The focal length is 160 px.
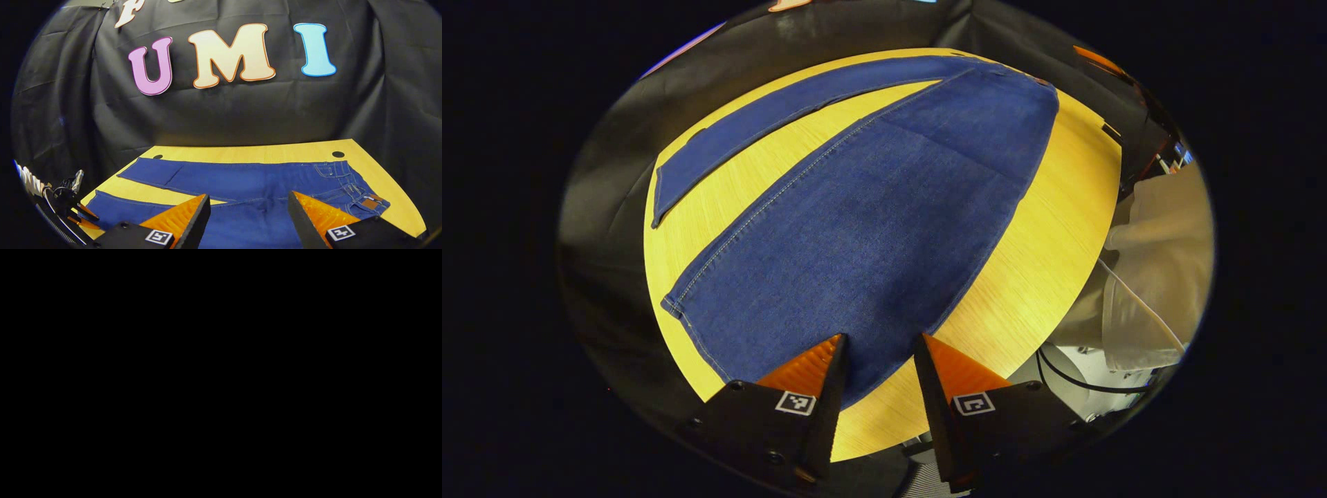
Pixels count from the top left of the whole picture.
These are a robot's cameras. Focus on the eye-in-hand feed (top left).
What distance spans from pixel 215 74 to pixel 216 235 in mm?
709

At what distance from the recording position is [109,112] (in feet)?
2.841

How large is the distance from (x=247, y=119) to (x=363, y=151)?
60.4 centimetres

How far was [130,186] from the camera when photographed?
489 mm

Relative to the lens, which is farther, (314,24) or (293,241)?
(314,24)

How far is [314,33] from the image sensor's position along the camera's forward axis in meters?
0.574

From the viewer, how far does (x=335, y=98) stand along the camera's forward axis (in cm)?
65.4

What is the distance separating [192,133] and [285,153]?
0.492m

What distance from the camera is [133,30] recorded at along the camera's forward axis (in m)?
0.685

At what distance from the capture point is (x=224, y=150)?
31.58 inches

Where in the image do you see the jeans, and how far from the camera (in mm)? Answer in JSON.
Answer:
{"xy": [247, 184], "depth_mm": 466}

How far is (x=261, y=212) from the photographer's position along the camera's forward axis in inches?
13.30

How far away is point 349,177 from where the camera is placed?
15.20 inches

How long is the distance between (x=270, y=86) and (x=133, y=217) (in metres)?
0.789

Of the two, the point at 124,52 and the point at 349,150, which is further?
the point at 124,52

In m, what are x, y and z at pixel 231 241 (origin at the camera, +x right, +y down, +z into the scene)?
(0.008, 0.291, 0.262)

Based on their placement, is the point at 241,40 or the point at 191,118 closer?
the point at 241,40

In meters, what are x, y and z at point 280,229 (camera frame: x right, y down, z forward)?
(0.123, 0.273, 0.271)

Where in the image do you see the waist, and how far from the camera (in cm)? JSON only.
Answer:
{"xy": [356, 194], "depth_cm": 30.0}
